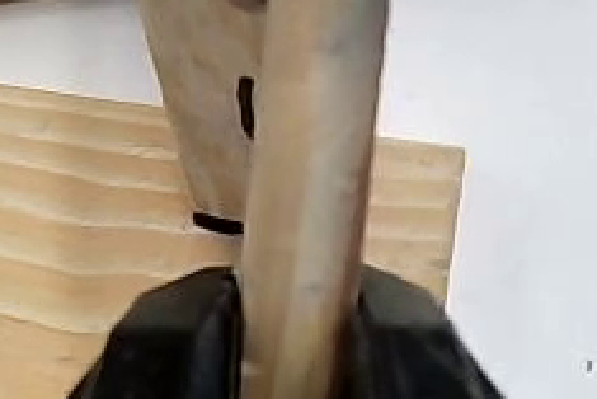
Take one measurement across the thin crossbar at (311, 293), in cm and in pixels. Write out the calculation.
Actual size ≈ 1.2 cm
Edges: (240, 285), (354, 298)
Size in the image = √((354 − 240)² + (298 − 285)²) = 115 px
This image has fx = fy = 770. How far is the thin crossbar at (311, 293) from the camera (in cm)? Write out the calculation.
Depth = focal length × actual size ÷ size in the image = 770 × 1.2 ÷ 115 = 8.0 cm
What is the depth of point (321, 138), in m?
0.08
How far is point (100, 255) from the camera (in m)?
0.18
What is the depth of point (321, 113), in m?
0.08
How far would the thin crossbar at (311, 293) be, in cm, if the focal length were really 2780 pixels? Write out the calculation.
Depth = focal length × actual size ÷ size in the image = 2780 × 1.2 ÷ 115 = 29.0 cm
